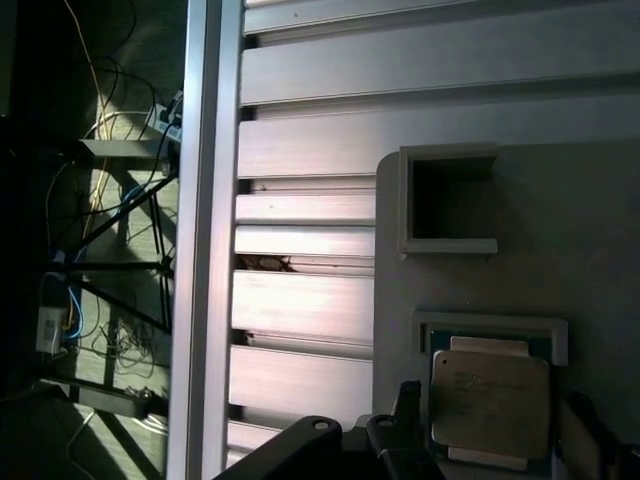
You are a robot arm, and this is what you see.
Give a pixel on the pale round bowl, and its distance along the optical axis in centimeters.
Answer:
This photo doesn't show any pale round bowl.
Depth estimate for pixel (604, 99), please. I need it in centimeters.
Answer:
17.4 centimeters
